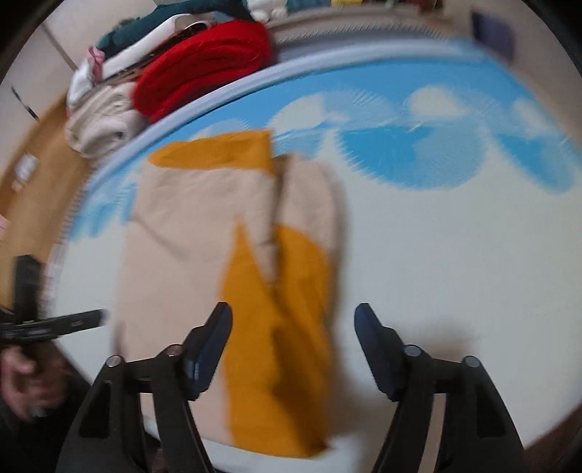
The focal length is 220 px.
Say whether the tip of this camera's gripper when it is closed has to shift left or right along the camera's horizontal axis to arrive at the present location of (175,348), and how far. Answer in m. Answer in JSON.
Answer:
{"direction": "left", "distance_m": 0.047}

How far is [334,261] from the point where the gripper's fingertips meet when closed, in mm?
120

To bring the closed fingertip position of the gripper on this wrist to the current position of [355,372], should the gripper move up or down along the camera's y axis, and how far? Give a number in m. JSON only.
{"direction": "down", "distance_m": 0.082}

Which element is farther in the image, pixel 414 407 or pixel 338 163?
pixel 338 163

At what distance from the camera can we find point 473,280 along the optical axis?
18.0 centimetres

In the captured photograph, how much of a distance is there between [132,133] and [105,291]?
0.755 m

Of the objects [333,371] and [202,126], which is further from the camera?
[202,126]

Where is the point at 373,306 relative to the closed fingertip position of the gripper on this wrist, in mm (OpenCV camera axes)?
(79, 22, 76)

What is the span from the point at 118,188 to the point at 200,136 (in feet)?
1.143

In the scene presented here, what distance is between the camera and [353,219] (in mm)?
254

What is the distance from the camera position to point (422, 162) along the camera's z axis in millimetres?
261

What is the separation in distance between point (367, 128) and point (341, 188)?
140 mm

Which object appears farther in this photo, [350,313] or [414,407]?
[350,313]

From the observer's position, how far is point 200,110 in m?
0.569

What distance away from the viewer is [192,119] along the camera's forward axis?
574 millimetres

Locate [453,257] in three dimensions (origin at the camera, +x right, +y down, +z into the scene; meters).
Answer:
(0.175, 0.012, 0.199)

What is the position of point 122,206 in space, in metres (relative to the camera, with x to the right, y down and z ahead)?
(-0.463, -0.108, 0.476)

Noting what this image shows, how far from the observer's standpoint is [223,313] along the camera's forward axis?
10.5 cm

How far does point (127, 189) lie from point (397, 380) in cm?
71.7

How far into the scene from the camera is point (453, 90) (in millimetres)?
317

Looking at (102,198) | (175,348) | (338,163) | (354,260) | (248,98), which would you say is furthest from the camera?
(102,198)

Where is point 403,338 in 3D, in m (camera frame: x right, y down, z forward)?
(0.106, 0.087, 0.183)

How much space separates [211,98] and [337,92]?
417 millimetres

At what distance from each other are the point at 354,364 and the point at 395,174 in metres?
0.234

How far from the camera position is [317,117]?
0.367m

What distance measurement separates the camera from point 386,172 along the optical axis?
270 mm

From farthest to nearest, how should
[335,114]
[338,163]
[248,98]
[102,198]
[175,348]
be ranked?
[102,198] > [248,98] > [335,114] > [338,163] > [175,348]
